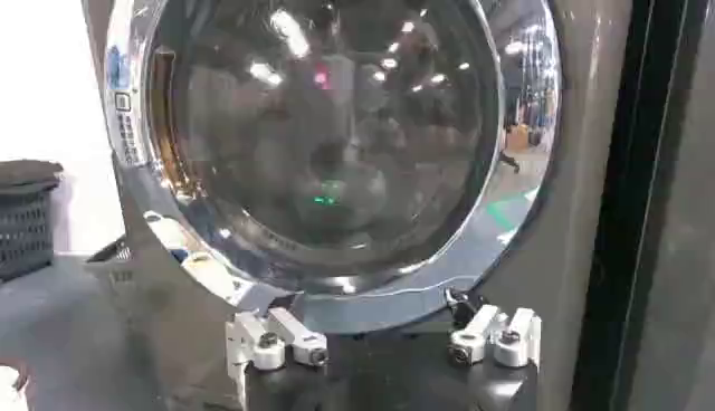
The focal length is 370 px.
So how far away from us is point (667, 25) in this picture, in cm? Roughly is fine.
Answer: roughly 42 cm
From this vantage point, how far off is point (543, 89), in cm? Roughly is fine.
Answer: roughly 41 cm
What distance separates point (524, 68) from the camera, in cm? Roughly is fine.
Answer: roughly 41 cm
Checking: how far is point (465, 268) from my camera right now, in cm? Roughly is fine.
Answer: roughly 45 cm
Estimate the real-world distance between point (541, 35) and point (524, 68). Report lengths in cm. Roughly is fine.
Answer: roughly 4 cm
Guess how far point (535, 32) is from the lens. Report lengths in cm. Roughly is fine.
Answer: roughly 40 cm
